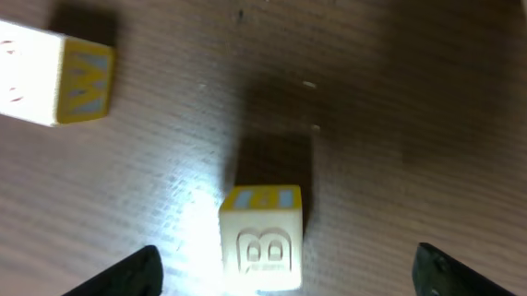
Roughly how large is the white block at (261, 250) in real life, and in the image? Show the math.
Real size ≈ 4.0 cm
Opposite edges: (261, 186), (261, 290)
Apparent size = 290 - 186 = 104 px
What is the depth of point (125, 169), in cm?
13.2
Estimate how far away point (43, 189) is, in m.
0.14
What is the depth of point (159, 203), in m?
0.14
